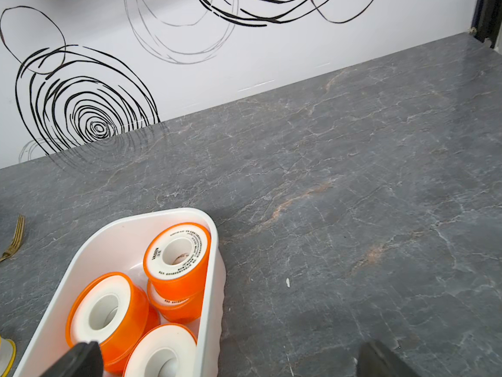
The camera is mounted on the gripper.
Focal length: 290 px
- Need depth of the plastic tub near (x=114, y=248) from the camera.
[A] 33 centimetres
[B] 140 centimetres
[C] 87 centimetres
[D] 54 centimetres
- A
- Need depth of the orange spool near (x=120, y=314) from the camera.
[A] 12 centimetres
[B] 26 centimetres
- B
- What's the horizontal offset of the plastic tub from the tool tip in this view?
[A] right by 13 centimetres
[B] left by 13 centimetres
- B
- Does the orange spool near (x=120, y=314) lie on the left-hand or right-hand side of the gripper?
[A] left
[B] right
- A
